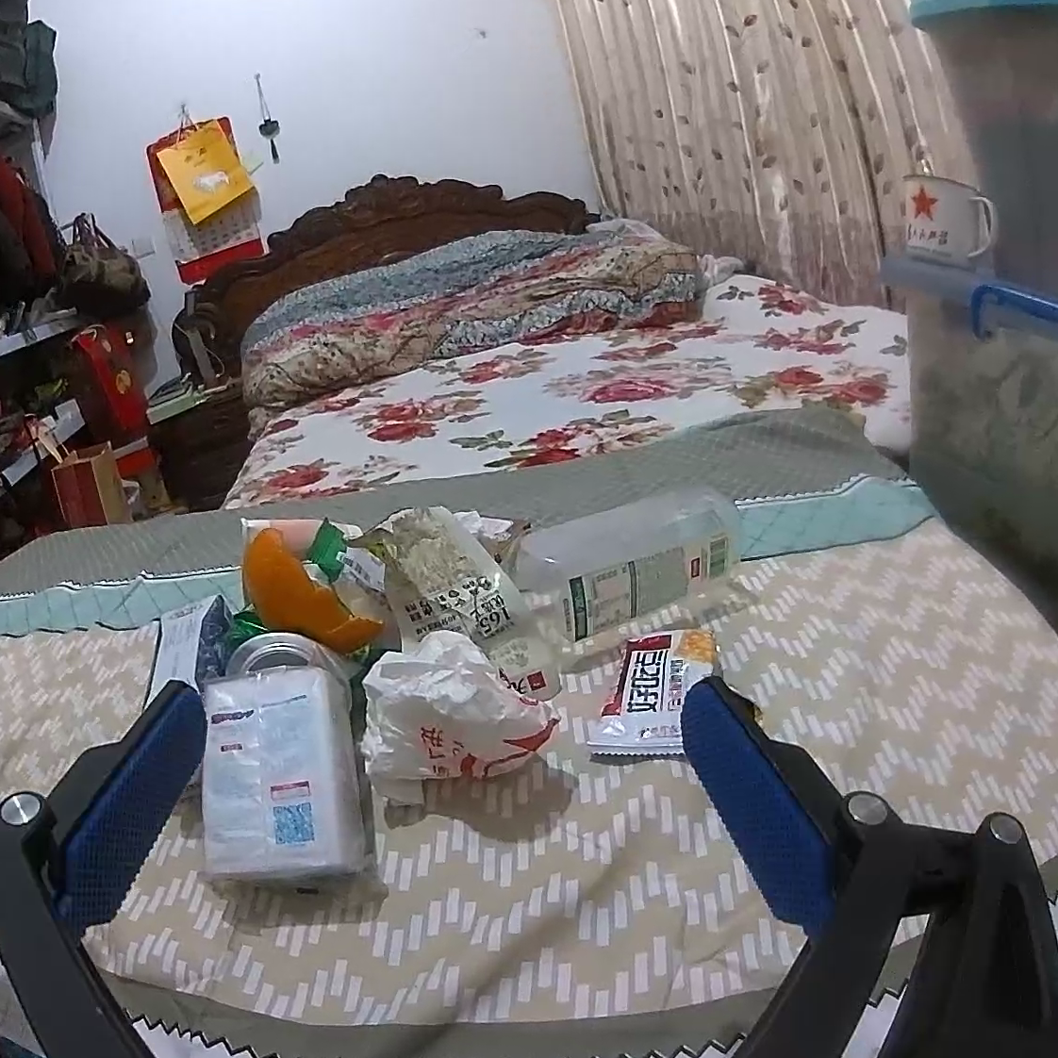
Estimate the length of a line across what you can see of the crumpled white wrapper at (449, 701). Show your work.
Physical span: about 7.0 cm
Opposite edges: (427, 634), (475, 779)
Span in pixels = sqrt((475 - 427)^2 + (779 - 634)^2) = 153 px
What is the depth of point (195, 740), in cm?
10.2
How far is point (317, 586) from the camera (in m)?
0.284
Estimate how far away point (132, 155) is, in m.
1.786
